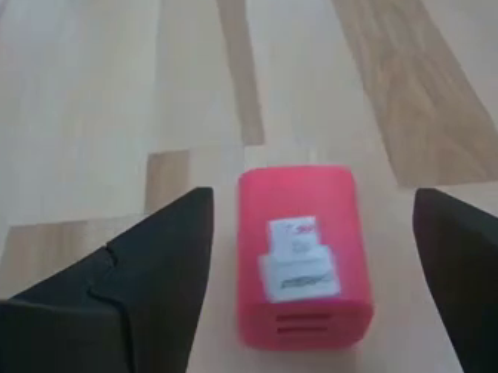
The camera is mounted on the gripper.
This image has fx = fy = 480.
Q: What depth would a depth sensor at the camera report for the pink charger at (306, 305)?
A: Depth: 10.8 cm.
Q: How long does the pink charger at (306, 305) measure from end to end?
A: Estimated 4.7 cm.
Q: Judging by the image, how wide do you think the pink charger at (306, 305) is?
A: I'd say 3.0 cm.
